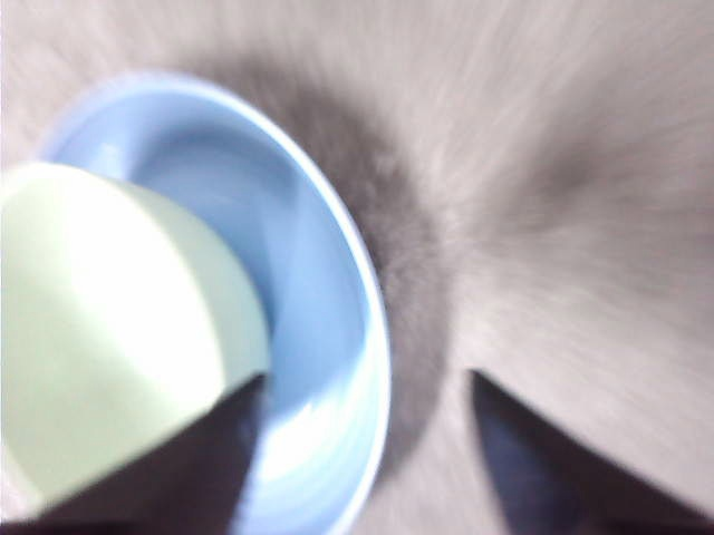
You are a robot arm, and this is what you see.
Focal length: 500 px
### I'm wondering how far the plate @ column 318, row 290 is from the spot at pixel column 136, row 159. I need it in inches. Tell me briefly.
Approximately 3.8 inches.

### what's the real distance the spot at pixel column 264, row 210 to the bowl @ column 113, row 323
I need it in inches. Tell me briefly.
Estimated: 2.9 inches.

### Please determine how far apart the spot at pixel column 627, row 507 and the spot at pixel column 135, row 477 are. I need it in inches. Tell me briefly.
Just about 2.8 inches.

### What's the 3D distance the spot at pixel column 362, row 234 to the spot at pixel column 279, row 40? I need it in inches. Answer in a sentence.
It's about 3.0 inches.

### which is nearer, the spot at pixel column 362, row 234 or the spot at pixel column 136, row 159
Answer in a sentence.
The spot at pixel column 362, row 234 is closer to the camera.

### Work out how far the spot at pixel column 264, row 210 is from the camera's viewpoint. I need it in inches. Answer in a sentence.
It's about 7.4 inches away.

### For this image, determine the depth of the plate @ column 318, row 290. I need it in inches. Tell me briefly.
Close to 7.2 inches.

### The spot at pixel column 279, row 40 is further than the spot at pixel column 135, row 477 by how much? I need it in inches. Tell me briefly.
About 4.1 inches.

